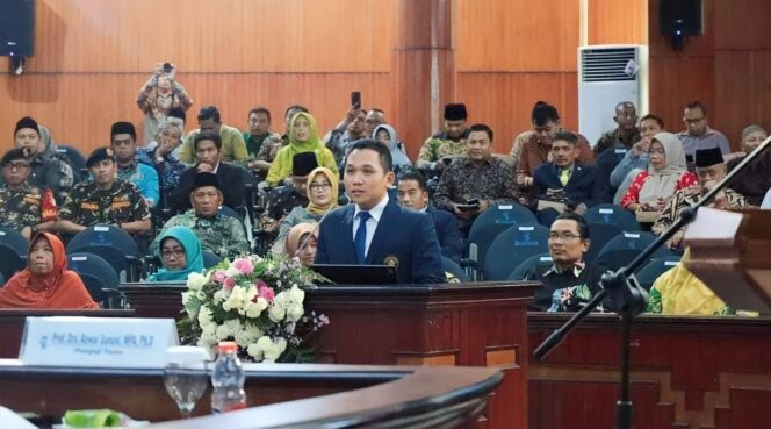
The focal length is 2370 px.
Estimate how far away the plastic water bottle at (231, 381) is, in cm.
499.4
